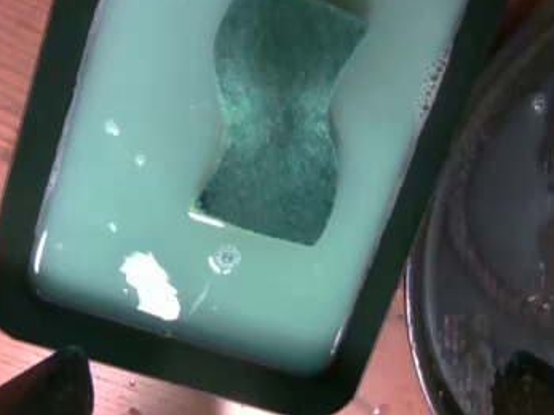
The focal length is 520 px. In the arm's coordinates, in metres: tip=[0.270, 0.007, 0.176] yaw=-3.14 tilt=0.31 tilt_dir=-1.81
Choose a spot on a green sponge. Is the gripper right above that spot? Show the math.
Green sponge: at (286, 40)
Spot straight below the gripper: (268, 215)
Error right in the picture ≈ 0.008 m
Error up in the picture ≈ 0.082 m
Picture right, in the arm's axes = (cos(yaw), sin(yaw)) = (cos(-3.14), sin(-3.14)) = (-1.000, -0.002)
Picture up, in the arm's axes = (-sin(yaw), cos(yaw)) = (0.002, -1.000)
Move = error right · picture right + error up · picture up = 0.008 · (-1.000, -0.002) + 0.082 · (0.002, -1.000) = (-0.008, -0.082) m
Target = tip + move = (0.270, 0.007) + (-0.008, -0.082) = (0.262, -0.075) m
Length of the move = √((-0.008)² + (-0.082)²) = 0.082 m
Lined up (within 0.02 m)? 0.082 ≥ 0.02, so no
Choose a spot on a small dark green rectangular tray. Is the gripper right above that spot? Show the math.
Small dark green rectangular tray: at (42, 323)
Spot straight below the gripper: (268, 215)
Error right in the picture ≈ -0.118 m
Error up in the picture ≈ -0.061 m
Picture right, in the arm's axes = (cos(yaw), sin(yaw)) = (cos(-3.14), sin(-3.14)) = (-1.000, -0.002)
Picture up, in the arm's axes = (-sin(yaw), cos(yaw)) = (0.002, -1.000)
Move = error right · picture right + error up · picture up = -0.118 · (-1.000, -0.002) + (-0.061) · (0.002, -1.000) = (0.118, 0.061) m
Target = tip + move = (0.270, 0.007) + (0.118, 0.061) = (0.388, 0.068) m
Length of the move = √(0.118² + 0.061²) = 0.133 m
Lined up (within 0.02 m)? 0.133 ≥ 0.02, so no
